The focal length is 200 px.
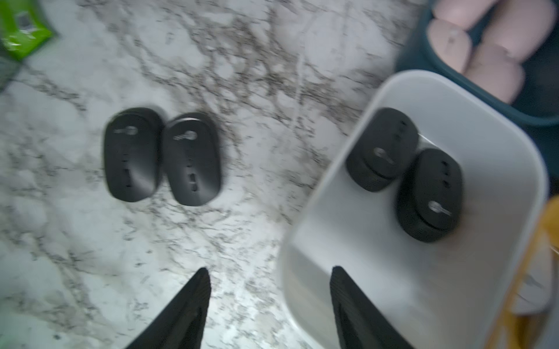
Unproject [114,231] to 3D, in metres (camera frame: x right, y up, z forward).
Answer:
(-0.172, -0.063, 0.213)

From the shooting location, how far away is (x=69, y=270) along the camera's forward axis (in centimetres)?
20.5

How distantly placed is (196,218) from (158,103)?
0.465 feet

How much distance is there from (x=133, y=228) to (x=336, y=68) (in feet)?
1.00

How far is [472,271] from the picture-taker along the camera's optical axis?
0.584 ft

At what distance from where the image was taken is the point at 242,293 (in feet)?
0.68

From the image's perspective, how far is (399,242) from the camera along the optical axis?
223 mm

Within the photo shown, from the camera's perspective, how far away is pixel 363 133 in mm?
211

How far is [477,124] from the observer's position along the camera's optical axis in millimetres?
193

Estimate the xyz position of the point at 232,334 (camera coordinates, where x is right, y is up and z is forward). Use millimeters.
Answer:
(-41, -158, 201)

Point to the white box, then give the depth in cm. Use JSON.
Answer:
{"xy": [423, 87], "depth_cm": 19.4}

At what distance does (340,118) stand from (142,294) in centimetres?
29.1

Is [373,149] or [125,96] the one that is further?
[125,96]

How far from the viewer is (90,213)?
216mm

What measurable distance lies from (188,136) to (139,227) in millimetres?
110

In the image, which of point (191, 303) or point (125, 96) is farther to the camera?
point (125, 96)

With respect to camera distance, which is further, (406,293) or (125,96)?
(125,96)

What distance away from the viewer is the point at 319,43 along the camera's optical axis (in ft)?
0.88
